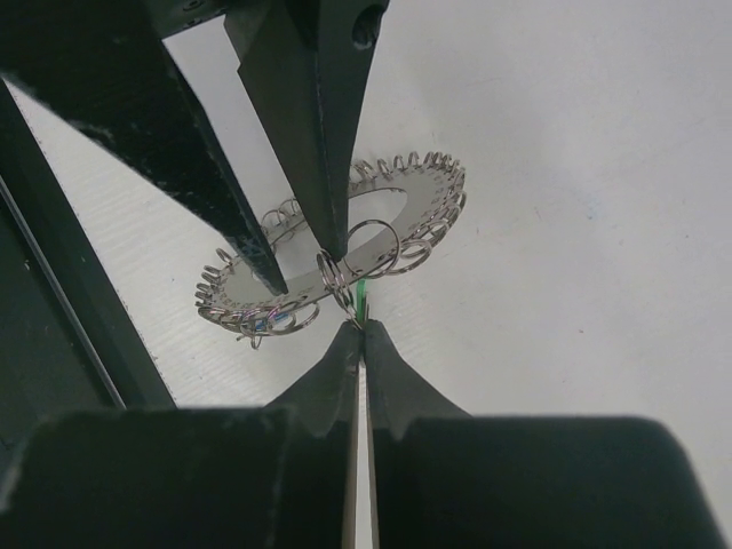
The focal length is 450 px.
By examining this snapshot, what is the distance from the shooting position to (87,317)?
0.920ft

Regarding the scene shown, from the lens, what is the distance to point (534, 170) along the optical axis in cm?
30.0

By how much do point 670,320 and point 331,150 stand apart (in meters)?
0.301

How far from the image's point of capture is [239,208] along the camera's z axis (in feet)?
0.357

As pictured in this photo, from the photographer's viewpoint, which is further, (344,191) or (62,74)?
(344,191)

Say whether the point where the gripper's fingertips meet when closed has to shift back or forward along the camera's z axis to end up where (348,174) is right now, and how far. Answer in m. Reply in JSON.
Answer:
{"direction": "back", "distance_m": 0.023}

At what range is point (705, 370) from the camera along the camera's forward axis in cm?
31.2

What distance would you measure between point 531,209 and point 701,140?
0.134 meters

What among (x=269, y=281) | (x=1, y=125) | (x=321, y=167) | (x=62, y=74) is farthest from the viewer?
(x=1, y=125)

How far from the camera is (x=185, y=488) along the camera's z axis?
0.100ft

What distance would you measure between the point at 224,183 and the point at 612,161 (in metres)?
0.293

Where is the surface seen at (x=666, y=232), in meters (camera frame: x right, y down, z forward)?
(0.209, -0.033, 0.308)

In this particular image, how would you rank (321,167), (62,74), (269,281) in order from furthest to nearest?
(269,281) → (321,167) → (62,74)

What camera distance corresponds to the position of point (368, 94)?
291 mm

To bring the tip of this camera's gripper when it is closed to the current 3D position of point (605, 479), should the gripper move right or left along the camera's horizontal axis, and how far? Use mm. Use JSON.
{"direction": "right", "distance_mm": 18}

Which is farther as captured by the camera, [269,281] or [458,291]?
[458,291]

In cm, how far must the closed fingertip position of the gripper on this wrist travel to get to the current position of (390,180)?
15.9

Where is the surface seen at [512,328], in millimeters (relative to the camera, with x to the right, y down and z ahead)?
(98, 33, 301)

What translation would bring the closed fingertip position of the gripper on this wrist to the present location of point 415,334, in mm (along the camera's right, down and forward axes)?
(33, 18, 146)

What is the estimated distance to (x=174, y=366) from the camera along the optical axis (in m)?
0.284

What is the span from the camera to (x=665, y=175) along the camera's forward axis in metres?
0.308

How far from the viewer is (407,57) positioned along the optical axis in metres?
0.293

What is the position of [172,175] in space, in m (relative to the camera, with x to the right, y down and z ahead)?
(-0.039, -0.021, 0.090)

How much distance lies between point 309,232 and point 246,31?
178 mm

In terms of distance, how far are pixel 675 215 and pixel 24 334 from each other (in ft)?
1.431

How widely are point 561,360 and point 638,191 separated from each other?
129mm
